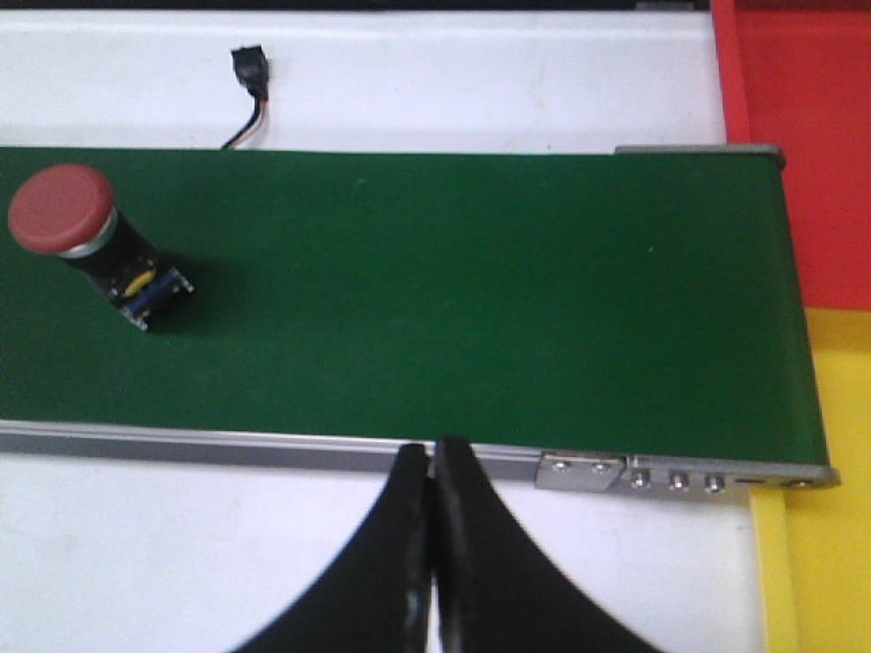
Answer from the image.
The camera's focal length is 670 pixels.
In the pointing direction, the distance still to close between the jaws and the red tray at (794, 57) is thirty-six centimetres.
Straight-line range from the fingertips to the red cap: twenty centimetres.
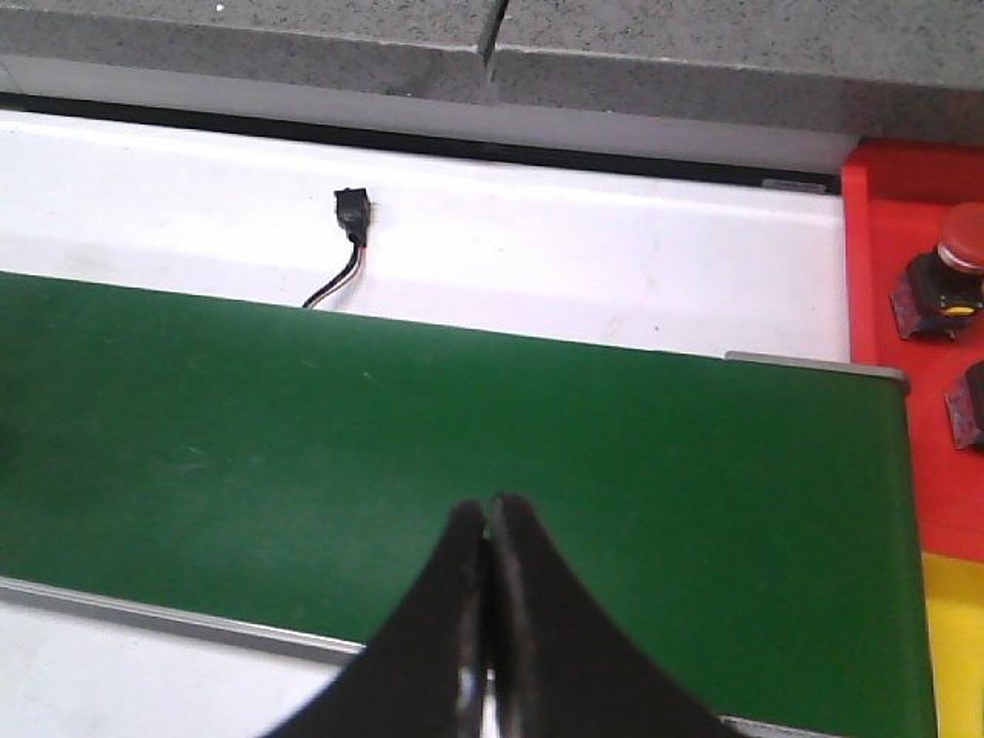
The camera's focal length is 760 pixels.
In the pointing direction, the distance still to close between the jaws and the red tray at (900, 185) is thirty-seven centimetres.
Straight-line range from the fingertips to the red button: thirty-four centimetres.
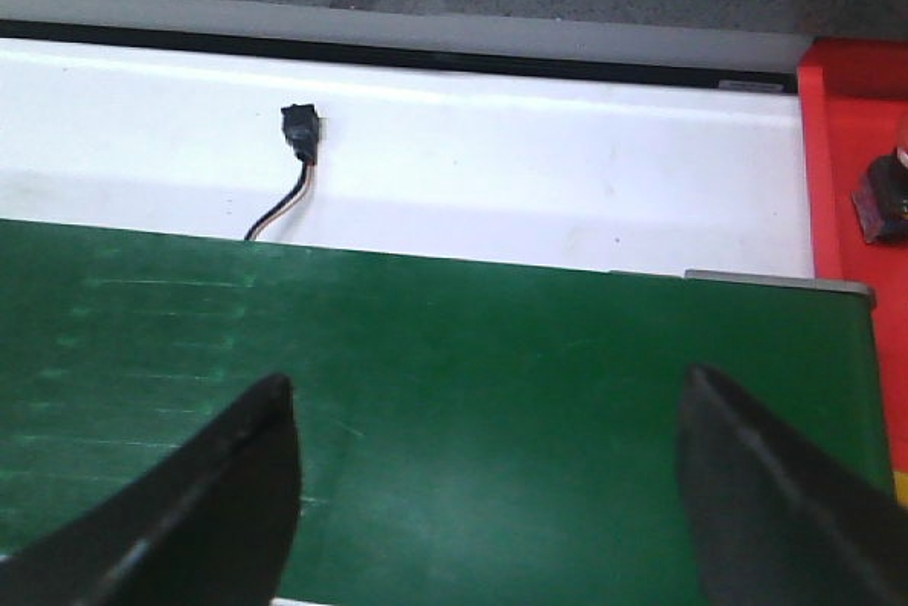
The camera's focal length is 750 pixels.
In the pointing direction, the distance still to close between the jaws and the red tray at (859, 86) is thirty-six centimetres.
